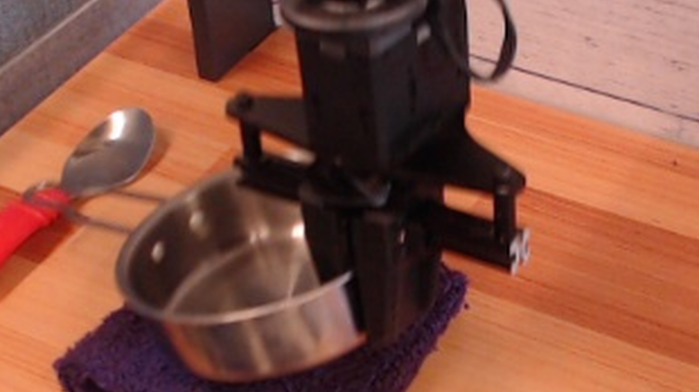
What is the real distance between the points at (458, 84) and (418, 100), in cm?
2.1
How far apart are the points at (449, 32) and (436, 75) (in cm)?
1.3
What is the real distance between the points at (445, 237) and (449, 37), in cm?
5.7
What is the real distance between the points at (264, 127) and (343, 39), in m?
0.053
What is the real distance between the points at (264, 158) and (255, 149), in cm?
0.4
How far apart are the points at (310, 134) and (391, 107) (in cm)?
3.4
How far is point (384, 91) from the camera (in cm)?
37.2
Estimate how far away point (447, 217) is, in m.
0.394
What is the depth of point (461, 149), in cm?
38.8
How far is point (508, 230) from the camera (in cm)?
38.6
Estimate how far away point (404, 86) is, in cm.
38.0
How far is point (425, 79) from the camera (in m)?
0.388
